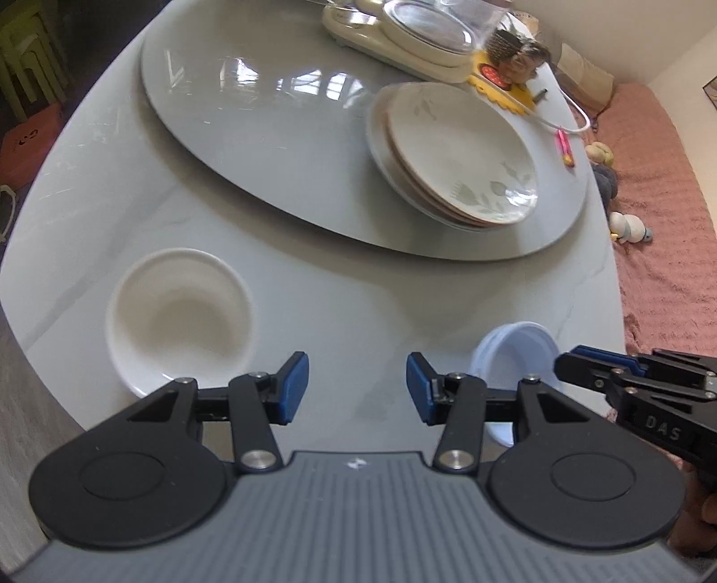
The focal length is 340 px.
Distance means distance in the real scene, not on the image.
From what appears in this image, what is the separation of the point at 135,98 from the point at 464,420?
0.45 metres

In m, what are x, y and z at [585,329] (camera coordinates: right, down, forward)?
(0.319, 0.062, 0.394)

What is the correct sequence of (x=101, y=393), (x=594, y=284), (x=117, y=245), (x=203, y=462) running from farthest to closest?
(x=594, y=284)
(x=117, y=245)
(x=101, y=393)
(x=203, y=462)

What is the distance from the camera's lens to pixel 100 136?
0.885 ft

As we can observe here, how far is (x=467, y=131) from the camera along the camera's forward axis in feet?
1.16

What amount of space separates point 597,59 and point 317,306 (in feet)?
6.81

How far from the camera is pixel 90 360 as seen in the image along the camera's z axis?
220 mm

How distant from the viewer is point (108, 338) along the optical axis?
0.637 feet

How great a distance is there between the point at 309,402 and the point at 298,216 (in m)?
0.16

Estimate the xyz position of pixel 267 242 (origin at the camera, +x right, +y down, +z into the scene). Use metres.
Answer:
(-0.081, -0.038, 0.293)

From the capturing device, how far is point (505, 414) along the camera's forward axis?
0.308 feet

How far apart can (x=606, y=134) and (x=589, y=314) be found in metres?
1.58

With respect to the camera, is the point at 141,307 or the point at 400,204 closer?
the point at 141,307

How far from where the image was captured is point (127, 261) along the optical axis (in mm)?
252

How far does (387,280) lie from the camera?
31.7 centimetres

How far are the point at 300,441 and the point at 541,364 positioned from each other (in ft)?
0.80

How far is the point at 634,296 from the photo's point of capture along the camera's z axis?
3.421 feet

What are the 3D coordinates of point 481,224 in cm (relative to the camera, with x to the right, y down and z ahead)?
(11.4, -5.6, 29.8)

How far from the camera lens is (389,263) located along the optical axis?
32.2 centimetres

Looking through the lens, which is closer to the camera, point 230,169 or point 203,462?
point 203,462

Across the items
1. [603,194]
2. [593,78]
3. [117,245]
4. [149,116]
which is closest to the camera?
[117,245]

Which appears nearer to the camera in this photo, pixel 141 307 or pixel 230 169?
pixel 141 307

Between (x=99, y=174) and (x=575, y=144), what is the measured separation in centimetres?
73.5
